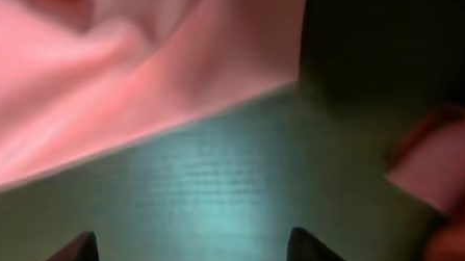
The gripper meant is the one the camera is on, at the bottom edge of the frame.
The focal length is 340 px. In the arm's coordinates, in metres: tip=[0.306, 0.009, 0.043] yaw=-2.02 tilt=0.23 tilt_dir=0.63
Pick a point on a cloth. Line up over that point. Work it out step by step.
Cloth: pixel (462, 167)
Spot straight below the gripper: (216, 173)
Offset right in the picture ≈ 0.088 m
Offset up in the picture ≈ 0.015 m
Picture right, in the arm's axes = (cos(yaw), sin(yaw)) = (cos(-2.02), sin(-2.02)) = (-0.434, -0.901)
Picture up, in the arm's axes = (-sin(yaw), cos(yaw)) = (0.901, -0.434)
Move = offset right × picture right + offset up × picture up = 0.088 × (-0.434, -0.901) + 0.015 × (0.901, -0.434) = (-0.025, -0.086) m
Goal = tip + move = (0.306, 0.009) + (-0.025, -0.086) = (0.281, -0.077) m
Length of the move = √((-0.025)² + (-0.086)²) = 0.090 m
Already lined up (within 0.02 m)? 0.090 ≥ 0.02, so no
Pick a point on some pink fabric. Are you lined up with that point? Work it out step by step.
Pink fabric: pixel (46, 52)
Spot straight below the gripper: (216, 173)
Offset right in the picture ≈ -0.075 m
Offset up in the picture ≈ 0.050 m
Picture right, in the arm's axes = (cos(yaw), sin(yaw)) = (cos(-2.02), sin(-2.02)) = (-0.434, -0.901)
Picture up, in the arm's axes = (-sin(yaw), cos(yaw)) = (0.901, -0.434)
Move = offset right × picture right + offset up × picture up = -0.075 × (-0.434, -0.901) + 0.050 × (0.901, -0.434) = (0.078, 0.046) m
Goal = tip + move = (0.306, 0.009) + (0.078, 0.046) = (0.384, 0.055) m
Length of the move = √(0.078² + 0.046²) = 0.091 m
Lined up (within 0.02 m)? 0.091 ≥ 0.02, so no
